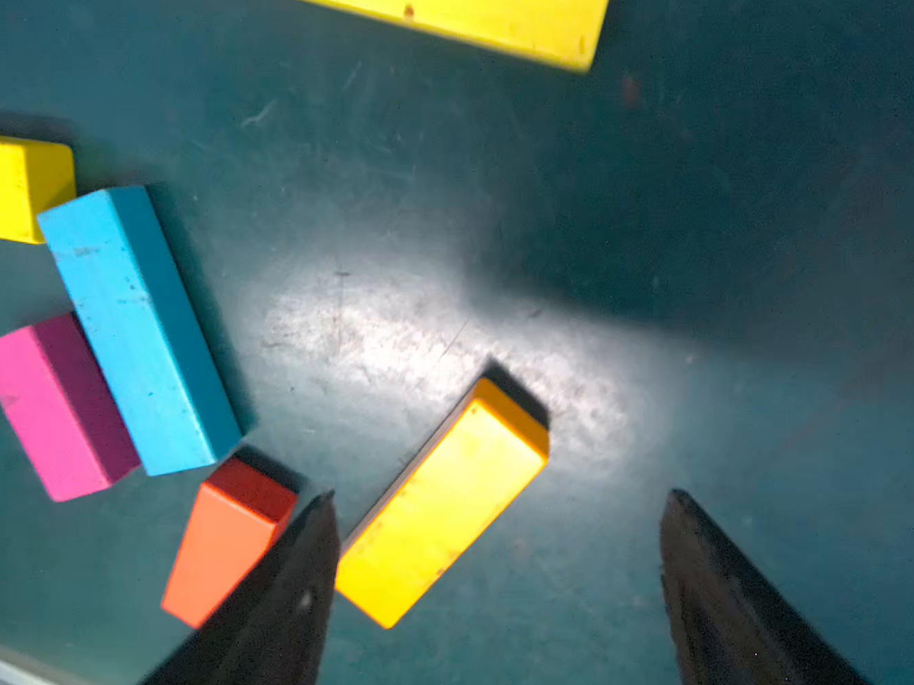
<question>How far does the arm still need to advance before the fingertips are even with the short magenta block seen at (38,366)? Measure in millimeters. Format: JSON</question>
<answer>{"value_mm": 64}</answer>
<question>Relative to my gripper, is the short magenta block seen at (38,366) on the left or the right? Format: JSON</question>
<answer>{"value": "left"}</answer>
